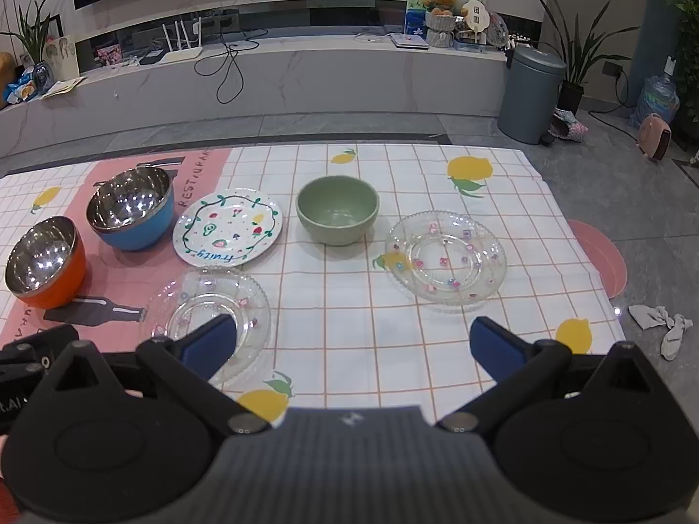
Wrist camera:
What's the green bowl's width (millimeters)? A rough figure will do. 98 mm
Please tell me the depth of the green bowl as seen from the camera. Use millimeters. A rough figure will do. 468 mm
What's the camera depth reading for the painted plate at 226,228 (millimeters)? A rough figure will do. 457 mm
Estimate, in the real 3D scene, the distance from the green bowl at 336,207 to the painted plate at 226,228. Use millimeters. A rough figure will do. 148 mm
